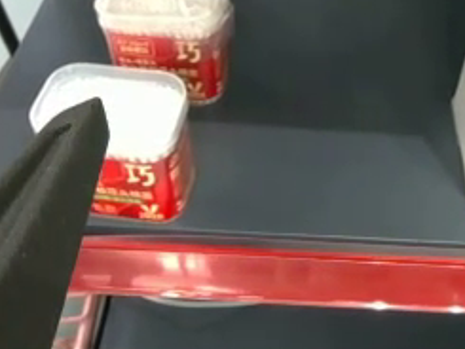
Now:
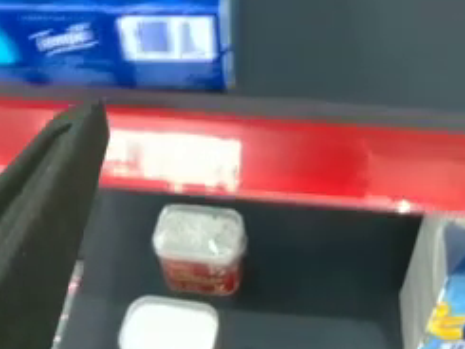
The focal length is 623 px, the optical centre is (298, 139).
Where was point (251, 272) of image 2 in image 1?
[246, 78]
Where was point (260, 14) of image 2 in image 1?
out of view
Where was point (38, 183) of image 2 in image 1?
on the gripper
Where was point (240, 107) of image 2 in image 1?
out of view
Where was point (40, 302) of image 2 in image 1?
on the gripper
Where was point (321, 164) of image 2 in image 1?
out of view
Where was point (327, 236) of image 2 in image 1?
[346, 42]
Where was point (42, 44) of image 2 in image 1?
out of view
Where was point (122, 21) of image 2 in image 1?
out of view
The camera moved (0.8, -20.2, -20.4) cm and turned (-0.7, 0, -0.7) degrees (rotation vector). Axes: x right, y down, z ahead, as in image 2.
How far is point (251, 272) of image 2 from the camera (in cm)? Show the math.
Same point in image 1: (246, 78)
Lens distortion: small
Corrected for the turn = (246, 78) rotated by (0.7, 0, 0.7) degrees = (247, 70)
Disparity in y = 70 - 272 = -202 px
Pixels from centre = 70 - 139 = -69 px
Depth = (focal length * move down - pixels from centre * move ahead) / disparity = (623 * (-20.2) - (-69) * (-20.4)) / (-202) = (-12584.6 - 1407.6) / (-202) = -13992.2 / (-202) = 69.3 cm
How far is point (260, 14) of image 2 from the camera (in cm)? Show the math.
Same point in image 1: out of view, so can't triangulate
Depth: about 33.1 cm
